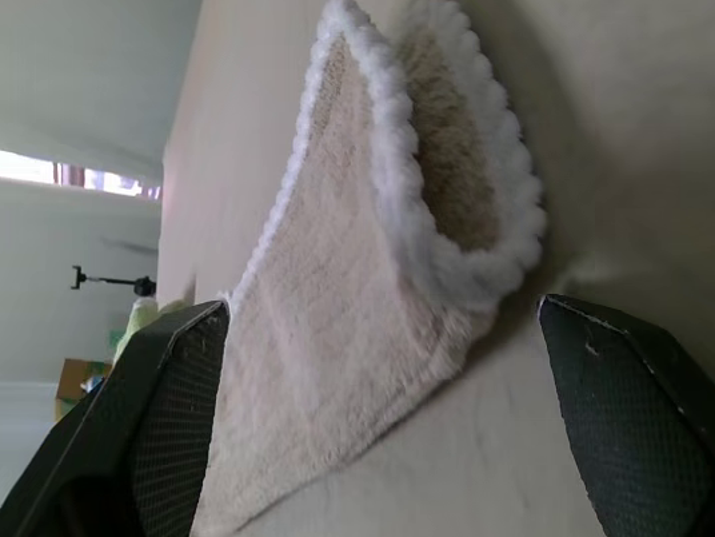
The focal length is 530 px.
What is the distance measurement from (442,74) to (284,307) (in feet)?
0.42

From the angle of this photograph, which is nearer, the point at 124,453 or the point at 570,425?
the point at 124,453

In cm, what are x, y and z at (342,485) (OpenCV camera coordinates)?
(-0.5, 7.0, 16.8)

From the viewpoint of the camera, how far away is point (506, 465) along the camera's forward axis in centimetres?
10.6

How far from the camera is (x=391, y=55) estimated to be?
129mm

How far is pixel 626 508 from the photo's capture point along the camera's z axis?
7.3 cm

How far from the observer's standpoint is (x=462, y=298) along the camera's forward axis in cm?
10.4

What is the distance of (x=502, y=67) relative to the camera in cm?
11.3

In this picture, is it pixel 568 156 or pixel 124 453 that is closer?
pixel 124 453

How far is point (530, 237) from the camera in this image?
10.0 centimetres

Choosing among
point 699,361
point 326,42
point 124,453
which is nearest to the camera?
point 124,453

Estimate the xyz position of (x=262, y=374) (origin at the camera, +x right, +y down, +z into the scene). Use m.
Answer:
(-0.045, 0.050, 0.246)

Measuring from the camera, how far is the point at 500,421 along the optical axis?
0.11 metres

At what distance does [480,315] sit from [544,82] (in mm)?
47

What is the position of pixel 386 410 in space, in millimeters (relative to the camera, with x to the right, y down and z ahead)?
(8, 38, 142)

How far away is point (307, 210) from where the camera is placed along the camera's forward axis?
8.12 inches

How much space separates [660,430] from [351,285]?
4.25 inches

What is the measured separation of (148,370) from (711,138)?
8.4 cm

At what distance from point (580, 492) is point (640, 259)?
4.0 centimetres

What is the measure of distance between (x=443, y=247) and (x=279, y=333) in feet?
0.45

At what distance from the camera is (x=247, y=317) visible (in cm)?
27.1

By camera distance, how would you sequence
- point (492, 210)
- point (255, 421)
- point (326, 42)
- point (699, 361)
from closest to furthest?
point (699, 361), point (492, 210), point (326, 42), point (255, 421)

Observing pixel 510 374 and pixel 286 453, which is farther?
pixel 286 453
